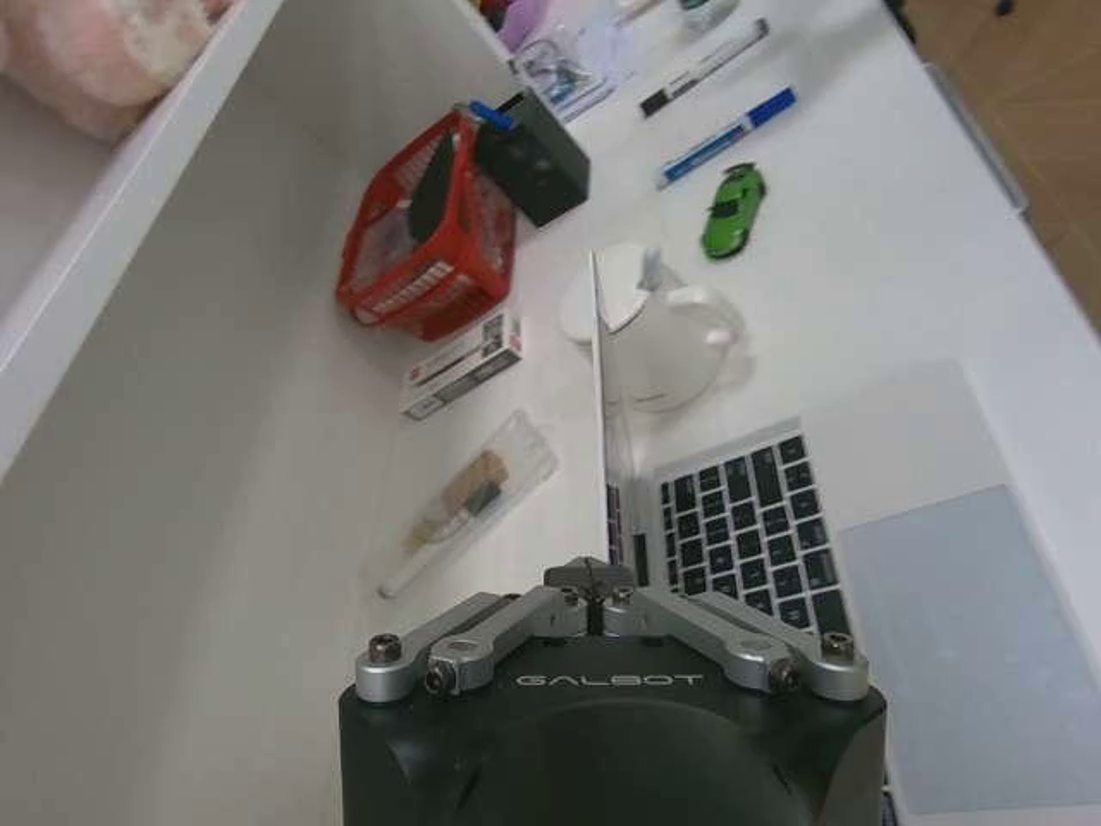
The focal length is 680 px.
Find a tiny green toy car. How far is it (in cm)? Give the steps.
Pixel: (740, 197)
Edges: (713, 204), (754, 218)
Size in pixels = √((754 - 713)² + (218 - 204)²) = 43 px
Real size ≈ 3.7 cm
Depth = focal length × real size / size in pixels = 680 × 3.7 / 43 = 58.5 cm
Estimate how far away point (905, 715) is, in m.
0.31
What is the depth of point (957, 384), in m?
0.37
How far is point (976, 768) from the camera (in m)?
0.29
